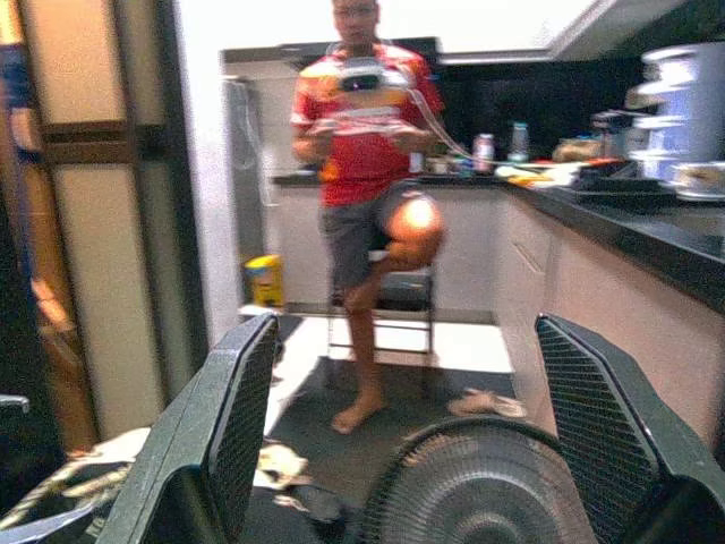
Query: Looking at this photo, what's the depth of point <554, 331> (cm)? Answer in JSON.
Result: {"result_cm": 10.2}
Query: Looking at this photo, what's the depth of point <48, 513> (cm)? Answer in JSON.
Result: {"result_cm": 40.1}
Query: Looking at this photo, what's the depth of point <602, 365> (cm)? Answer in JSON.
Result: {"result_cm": 8.2}
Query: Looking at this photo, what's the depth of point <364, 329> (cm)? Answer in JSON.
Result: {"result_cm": 151.1}
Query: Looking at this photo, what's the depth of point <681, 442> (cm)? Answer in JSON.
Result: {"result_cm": 6.9}
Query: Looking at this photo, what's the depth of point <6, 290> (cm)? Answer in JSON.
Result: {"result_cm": 46.4}
